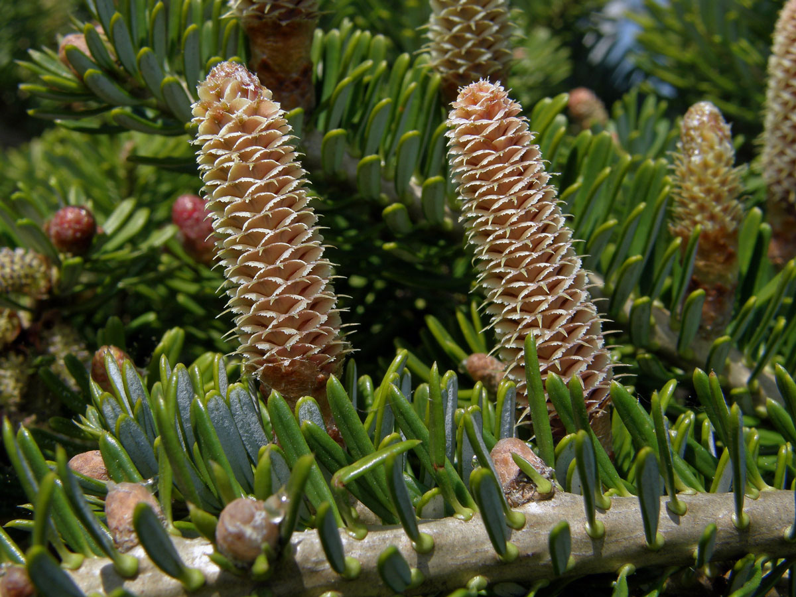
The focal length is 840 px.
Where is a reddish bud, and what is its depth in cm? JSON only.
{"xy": [194, 227], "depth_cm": 16.2}
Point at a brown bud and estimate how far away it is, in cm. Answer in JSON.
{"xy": [125, 511], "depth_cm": 9.3}
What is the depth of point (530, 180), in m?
0.106
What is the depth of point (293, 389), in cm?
10.6
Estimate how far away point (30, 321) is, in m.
0.153
